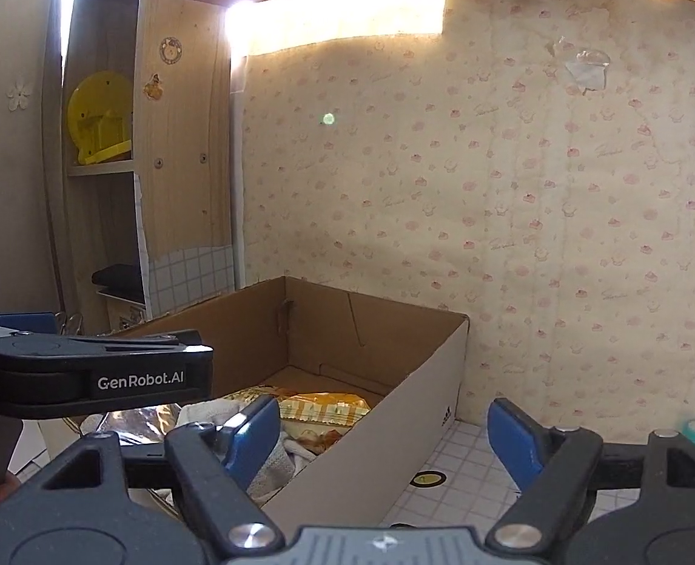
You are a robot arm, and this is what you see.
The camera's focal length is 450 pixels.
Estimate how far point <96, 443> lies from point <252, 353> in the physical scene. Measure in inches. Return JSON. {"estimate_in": 16.3}
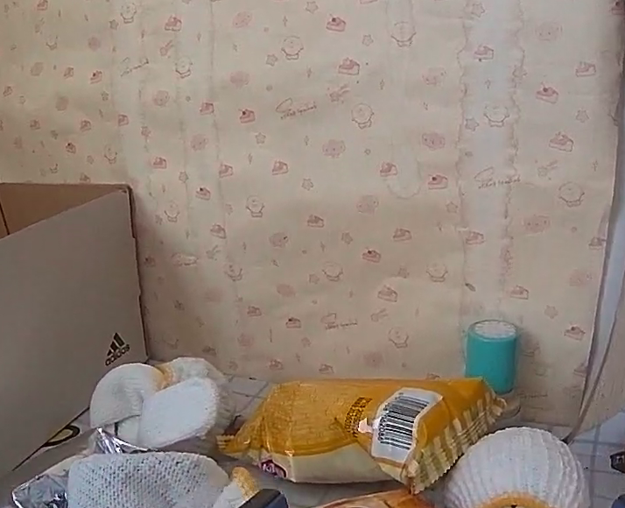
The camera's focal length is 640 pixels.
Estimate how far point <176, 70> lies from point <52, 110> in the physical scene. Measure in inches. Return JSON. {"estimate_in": 4.1}
